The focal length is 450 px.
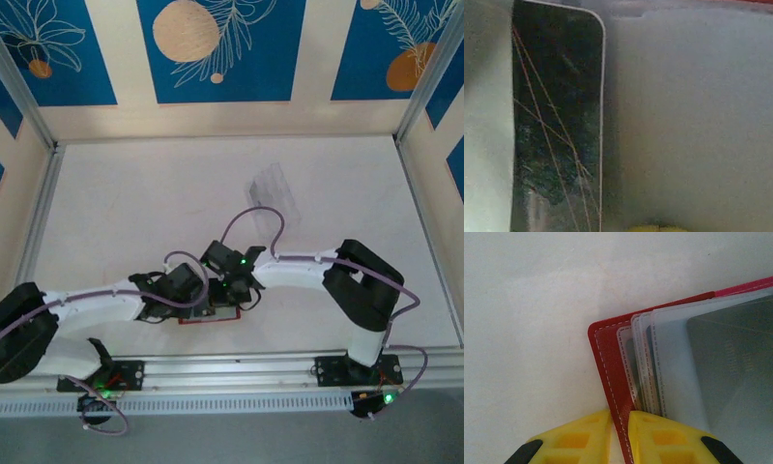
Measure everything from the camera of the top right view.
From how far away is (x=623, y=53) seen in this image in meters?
0.078

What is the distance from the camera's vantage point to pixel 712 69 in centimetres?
7.3

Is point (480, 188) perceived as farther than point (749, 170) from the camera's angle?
Yes

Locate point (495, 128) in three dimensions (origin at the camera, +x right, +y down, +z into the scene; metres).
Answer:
(-0.026, 0.002, 0.096)

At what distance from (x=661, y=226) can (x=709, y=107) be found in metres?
0.029

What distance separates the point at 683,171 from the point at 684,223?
13 millimetres

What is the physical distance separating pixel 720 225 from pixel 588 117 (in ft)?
0.108

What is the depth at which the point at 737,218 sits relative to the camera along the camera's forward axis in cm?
8.4

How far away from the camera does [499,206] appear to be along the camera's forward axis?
0.107 m

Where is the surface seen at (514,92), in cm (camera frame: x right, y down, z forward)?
(-2.0, -0.5, 9.0)

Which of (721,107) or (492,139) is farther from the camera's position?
(492,139)

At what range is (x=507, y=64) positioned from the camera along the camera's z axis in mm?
87

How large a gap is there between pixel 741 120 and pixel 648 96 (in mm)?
17

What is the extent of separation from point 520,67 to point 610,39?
20 millimetres

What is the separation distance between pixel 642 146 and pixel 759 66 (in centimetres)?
2.7

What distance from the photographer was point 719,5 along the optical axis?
69 millimetres

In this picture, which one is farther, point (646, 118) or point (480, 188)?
point (480, 188)

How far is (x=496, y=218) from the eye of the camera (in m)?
0.110

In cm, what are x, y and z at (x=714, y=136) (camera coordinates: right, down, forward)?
(1.7, 0.4, 7.8)

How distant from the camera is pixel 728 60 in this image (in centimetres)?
7.1

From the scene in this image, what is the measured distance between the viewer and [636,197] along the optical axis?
9.1 centimetres
